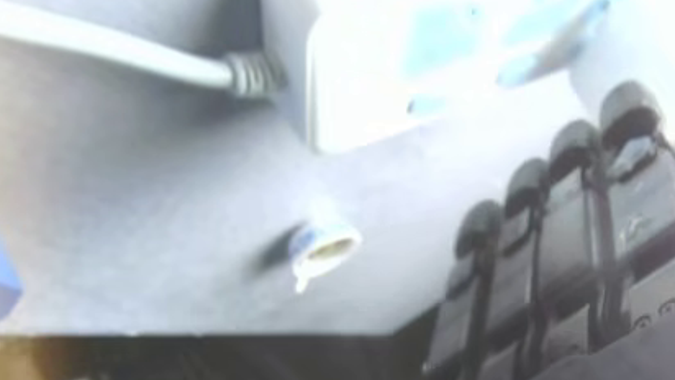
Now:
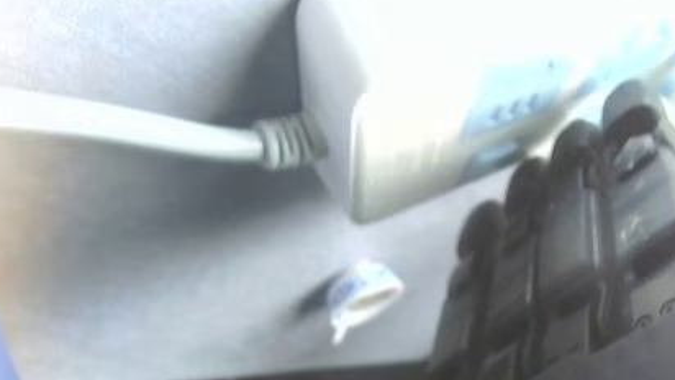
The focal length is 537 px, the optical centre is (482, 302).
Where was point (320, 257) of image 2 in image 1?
[281, 205]
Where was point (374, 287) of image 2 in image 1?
[332, 237]
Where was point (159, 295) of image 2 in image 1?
[134, 230]
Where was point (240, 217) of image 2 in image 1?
[208, 154]
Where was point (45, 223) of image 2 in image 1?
[41, 145]
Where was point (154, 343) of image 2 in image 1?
[128, 283]
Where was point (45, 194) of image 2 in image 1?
[43, 115]
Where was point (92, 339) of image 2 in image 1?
[72, 272]
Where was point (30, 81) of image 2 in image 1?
[41, 9]
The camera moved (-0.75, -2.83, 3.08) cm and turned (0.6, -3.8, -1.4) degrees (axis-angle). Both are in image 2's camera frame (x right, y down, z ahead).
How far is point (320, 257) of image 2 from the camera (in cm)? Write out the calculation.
Match in image 1: (281, 205)
Lens distortion: small
Without the rotation = (281, 205) rotated by (-0.6, 3.8, 1.4) degrees = (323, 209)
Disparity in y = 209 - 257 = -48 px
Pixels from centre = 209 - 302 = -93 px
Depth = (focal length * move down - pixels from centre * move ahead) / disparity = (537 * (-2.83) - (-93) * 3.08) / (-48) = (-1519.71 - (-286.44)) / (-48) = -1233.27 / (-48) = 25.7 cm
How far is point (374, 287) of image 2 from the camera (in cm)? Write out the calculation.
Match in image 1: (332, 237)
Lens distortion: small
Without the rotation = (332, 237) rotated by (-0.6, 3.8, 1.4) degrees = (371, 241)
Disparity in y = 241 - 287 = -46 px
Pixels from centre = 241 - 302 = -61 px
Depth = (focal length * move down - pixels from centre * move ahead) / disparity = (537 * (-2.83) - (-61) * 3.08) / (-46) = (-1519.71 - (-187.88)) / (-46) = -1331.83 / (-46) = 29.0 cm
